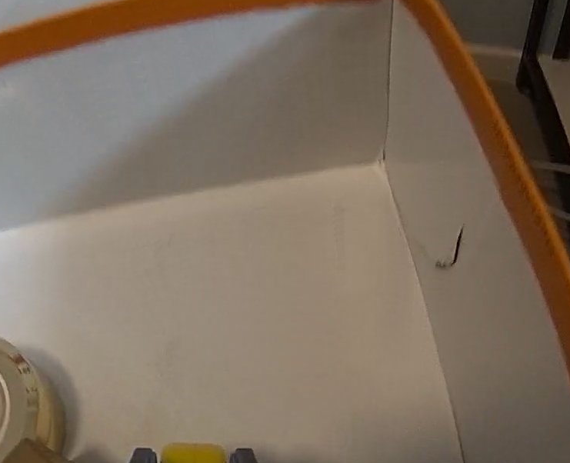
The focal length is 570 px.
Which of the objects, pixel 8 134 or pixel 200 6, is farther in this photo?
pixel 8 134

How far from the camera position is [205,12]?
0.201 m

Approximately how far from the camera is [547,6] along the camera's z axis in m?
0.883

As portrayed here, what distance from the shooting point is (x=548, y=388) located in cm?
13.8

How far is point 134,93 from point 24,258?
0.360 feet

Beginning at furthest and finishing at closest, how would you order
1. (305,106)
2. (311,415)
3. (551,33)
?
(551,33) → (305,106) → (311,415)

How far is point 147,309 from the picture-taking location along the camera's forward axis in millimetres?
252

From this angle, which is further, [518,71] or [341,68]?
[518,71]

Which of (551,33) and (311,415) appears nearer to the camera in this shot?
(311,415)

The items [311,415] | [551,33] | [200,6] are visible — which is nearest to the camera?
[200,6]

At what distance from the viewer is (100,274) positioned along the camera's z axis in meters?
0.264

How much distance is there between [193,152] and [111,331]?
0.089 metres

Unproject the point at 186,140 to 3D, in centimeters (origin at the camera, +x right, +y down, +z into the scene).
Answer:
(-4.3, -4.1, 25.4)

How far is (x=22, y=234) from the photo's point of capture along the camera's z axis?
0.280m

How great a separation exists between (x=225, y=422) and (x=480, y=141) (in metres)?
0.143

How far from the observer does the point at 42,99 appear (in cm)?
21.7

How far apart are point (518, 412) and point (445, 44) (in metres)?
0.116

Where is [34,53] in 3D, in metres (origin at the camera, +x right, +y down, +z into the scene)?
(-0.092, -0.071, 0.198)

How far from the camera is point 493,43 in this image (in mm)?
999

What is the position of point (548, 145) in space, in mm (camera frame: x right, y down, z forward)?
(456, -159, 918)

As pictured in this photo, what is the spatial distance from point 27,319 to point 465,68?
0.217 m

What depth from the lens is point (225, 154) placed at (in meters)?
0.265

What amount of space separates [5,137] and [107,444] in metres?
0.139
